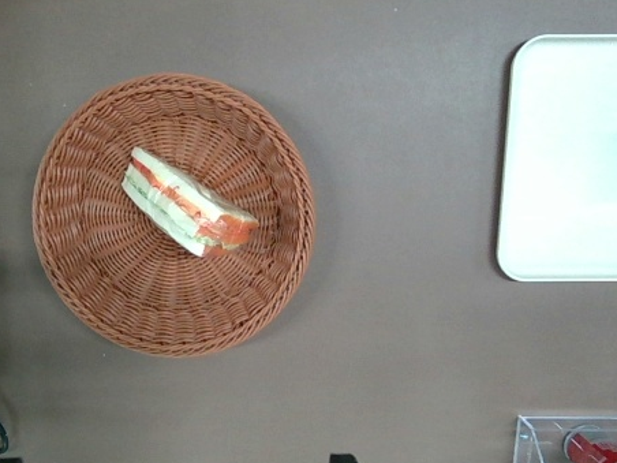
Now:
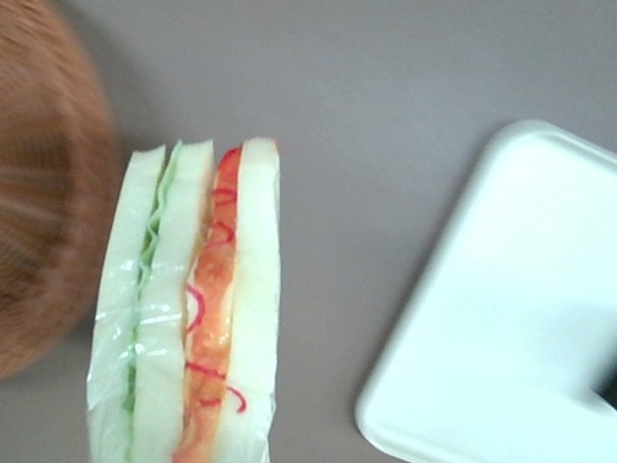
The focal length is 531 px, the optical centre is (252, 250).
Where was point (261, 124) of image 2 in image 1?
[368, 109]
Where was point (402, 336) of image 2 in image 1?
[507, 202]
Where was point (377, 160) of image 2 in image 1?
[446, 100]
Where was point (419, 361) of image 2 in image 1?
[525, 213]
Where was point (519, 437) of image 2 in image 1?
[614, 238]
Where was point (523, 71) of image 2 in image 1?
[514, 9]
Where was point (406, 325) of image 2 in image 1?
[506, 194]
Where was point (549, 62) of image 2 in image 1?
out of view
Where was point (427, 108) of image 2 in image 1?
[464, 56]
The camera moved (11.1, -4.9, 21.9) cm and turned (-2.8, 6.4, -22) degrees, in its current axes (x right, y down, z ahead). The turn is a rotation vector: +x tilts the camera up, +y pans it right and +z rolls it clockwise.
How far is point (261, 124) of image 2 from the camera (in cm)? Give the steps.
Match in image 1: (368, 109)
Lens distortion: small
With the camera's turn undone = (368, 109) rotated by (2.8, -6.4, 22) degrees = (358, 127)
Disparity in x = 358 - 261 = 97 px
Pixels from centre = 358 - 252 = 106 px
Depth = (focal length * move right - pixels from centre * move ahead) / disparity = (531 * 11.1 - 106 * 21.9) / 97 = (5894.1 - 2321.4) / 97 = 3572.7 / 97 = 36.8 cm
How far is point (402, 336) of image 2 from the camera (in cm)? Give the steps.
Match in image 1: (507, 202)
Lens distortion: small
With the camera's turn undone = (507, 202) rotated by (2.8, -6.4, 22) degrees = (443, 263)
Disparity in y = 263 - 336 = -73 px
Pixels from centre = 263 - 250 = 13 px
Depth = (focal length * move down - pixels from centre * move ahead) / disparity = (531 * (-4.9) - 13 * 21.9) / (-73) = (-2601.9 - 284.7) / (-73) = -2886.6 / (-73) = 39.5 cm
